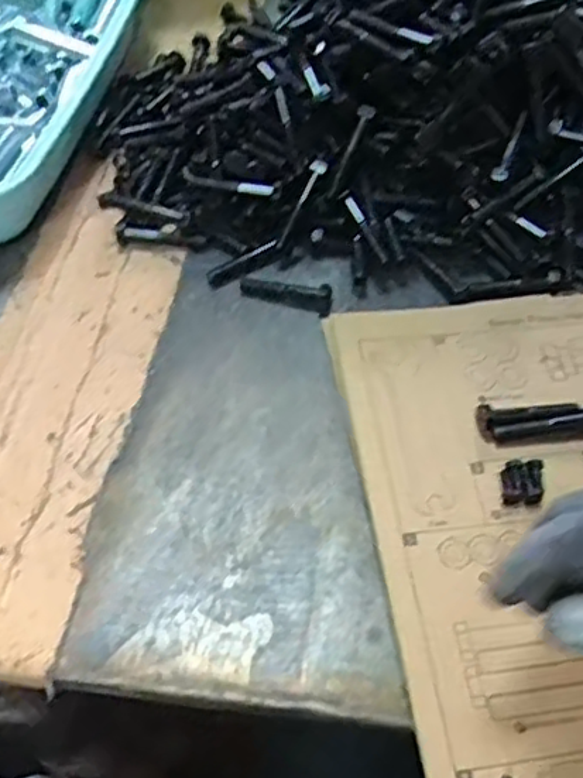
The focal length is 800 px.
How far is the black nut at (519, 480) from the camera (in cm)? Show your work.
Opposite edges: (516, 459), (516, 507)
Real size ≈ 2.6 cm
Size in the image = 507 − 459 = 48 px
Depth = focal length × real size ÷ size in the image = 800 × 2.6 ÷ 48 = 43.3 cm
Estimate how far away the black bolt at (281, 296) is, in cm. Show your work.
Opposite edges: (240, 292), (332, 301)
Real size ≈ 6.0 cm
Size in the image = √((332 − 240)² + (301 − 292)²) = 92 px
Depth = focal length × real size ÷ size in the image = 800 × 6.0 ÷ 92 = 52.2 cm
